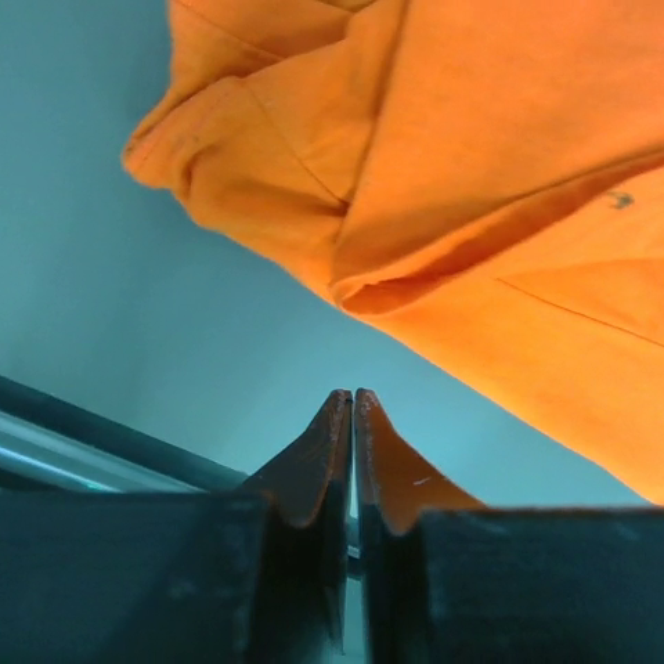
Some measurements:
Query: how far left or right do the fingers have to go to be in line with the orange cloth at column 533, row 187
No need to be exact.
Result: Right 0.06m
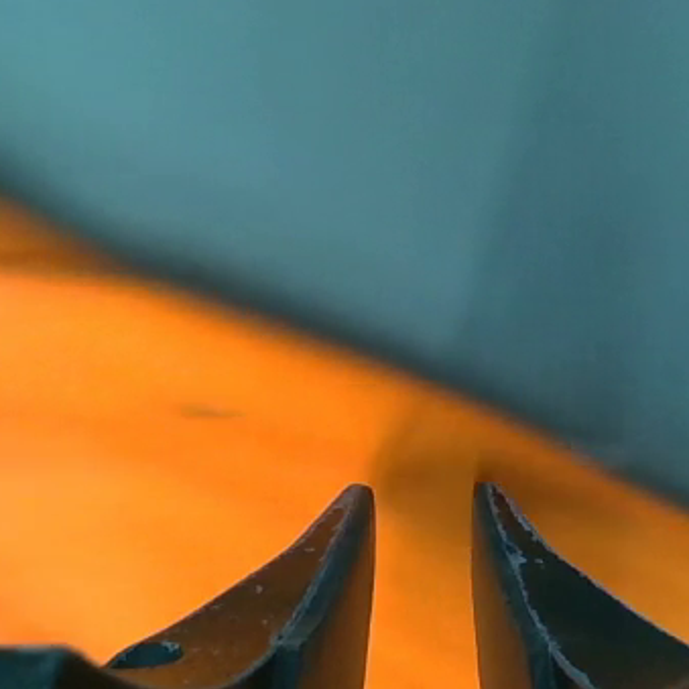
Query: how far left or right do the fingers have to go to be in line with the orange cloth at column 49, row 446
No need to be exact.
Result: Left 0.08m
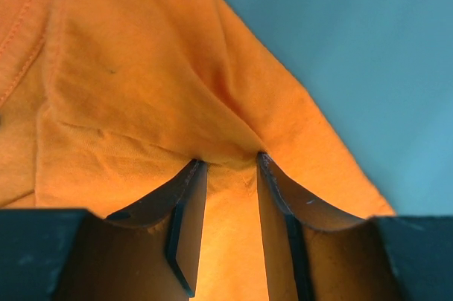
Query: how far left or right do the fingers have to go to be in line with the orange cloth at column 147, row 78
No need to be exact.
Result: Left 0.03m
